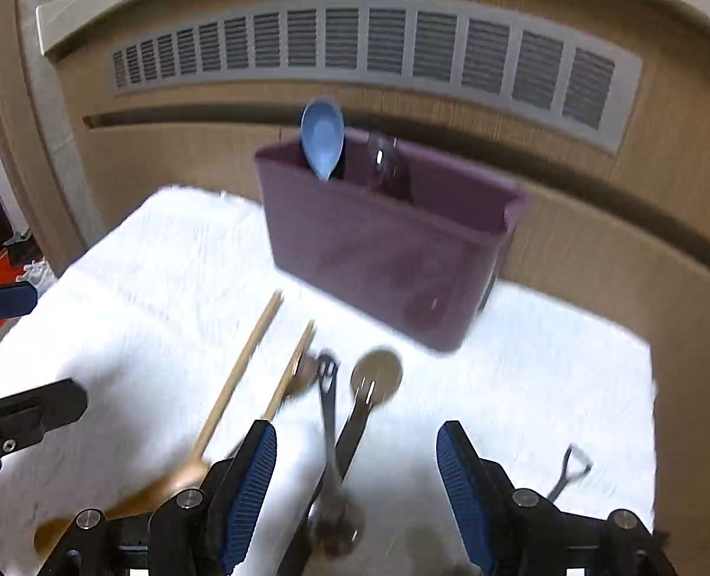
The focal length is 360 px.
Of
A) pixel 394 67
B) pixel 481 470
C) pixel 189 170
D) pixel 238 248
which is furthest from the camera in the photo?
pixel 189 170

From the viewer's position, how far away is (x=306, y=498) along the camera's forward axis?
17.1 centimetres

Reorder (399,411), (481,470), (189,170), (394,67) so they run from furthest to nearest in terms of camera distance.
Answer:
(189,170) > (394,67) > (399,411) > (481,470)

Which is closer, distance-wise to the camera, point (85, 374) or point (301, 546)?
point (301, 546)

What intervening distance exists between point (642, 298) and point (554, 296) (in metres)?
0.086

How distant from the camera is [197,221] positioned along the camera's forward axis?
365mm

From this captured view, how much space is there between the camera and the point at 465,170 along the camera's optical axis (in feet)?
0.778

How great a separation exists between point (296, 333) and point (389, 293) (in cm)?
7.4

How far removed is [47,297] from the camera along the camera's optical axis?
28.3 centimetres

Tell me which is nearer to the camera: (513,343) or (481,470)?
(481,470)

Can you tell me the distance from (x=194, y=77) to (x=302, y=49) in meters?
0.142

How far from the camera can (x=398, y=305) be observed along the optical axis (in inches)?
9.47

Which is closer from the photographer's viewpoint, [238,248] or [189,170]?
[238,248]

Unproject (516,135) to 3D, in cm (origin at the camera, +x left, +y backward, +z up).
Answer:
(-11.7, -23.0, 11.5)

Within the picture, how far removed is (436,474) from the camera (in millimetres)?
181

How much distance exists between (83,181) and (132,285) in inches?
17.90

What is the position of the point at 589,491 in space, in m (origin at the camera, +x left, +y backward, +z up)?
(-0.150, -0.165, -0.123)

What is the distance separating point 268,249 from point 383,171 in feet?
0.459

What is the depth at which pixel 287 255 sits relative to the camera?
0.287 metres

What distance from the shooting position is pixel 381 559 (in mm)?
146

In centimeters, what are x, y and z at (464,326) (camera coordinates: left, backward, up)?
(-7.2, -23.0, -2.5)

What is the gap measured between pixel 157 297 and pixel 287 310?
120 mm

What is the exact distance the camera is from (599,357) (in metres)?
0.243
